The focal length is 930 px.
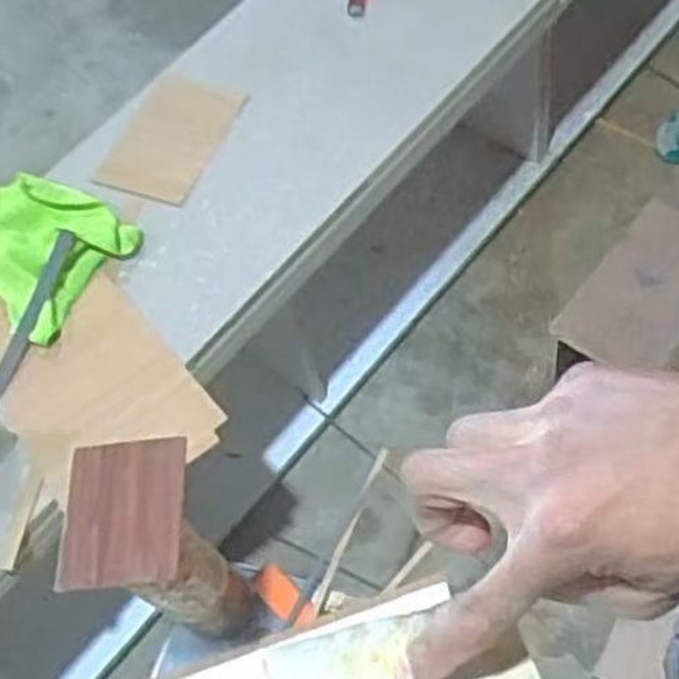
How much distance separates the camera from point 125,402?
45.56 inches

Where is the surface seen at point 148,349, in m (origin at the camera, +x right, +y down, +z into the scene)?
(-0.240, 0.013, 1.193)

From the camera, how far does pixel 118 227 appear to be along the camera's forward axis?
1.292m

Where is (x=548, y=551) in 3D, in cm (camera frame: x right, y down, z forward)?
(6.8, 6.9, 29.7)

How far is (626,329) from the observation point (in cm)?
132.7

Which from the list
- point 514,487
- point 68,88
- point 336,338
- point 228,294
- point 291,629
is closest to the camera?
point 514,487

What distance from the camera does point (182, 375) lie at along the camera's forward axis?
1.172 metres

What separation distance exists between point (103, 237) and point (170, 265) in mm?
105

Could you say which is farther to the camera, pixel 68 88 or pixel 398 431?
pixel 68 88

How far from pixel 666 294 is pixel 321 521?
64.4cm

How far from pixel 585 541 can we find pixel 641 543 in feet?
0.059

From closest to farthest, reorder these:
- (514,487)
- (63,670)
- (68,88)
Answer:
(514,487), (63,670), (68,88)

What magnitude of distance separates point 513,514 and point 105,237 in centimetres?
105.3

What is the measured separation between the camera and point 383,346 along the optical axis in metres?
1.614

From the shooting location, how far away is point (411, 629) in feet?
1.142

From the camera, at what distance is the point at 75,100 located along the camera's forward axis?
217.3cm

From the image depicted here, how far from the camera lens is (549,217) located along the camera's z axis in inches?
66.65

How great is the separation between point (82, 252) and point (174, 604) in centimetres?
53.4

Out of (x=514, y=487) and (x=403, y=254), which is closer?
(x=514, y=487)

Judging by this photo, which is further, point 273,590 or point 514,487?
point 273,590

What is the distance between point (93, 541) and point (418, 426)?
0.756 metres

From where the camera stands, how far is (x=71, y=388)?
1.178 metres

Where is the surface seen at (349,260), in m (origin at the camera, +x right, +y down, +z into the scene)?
(0.018, -0.139, 1.643)
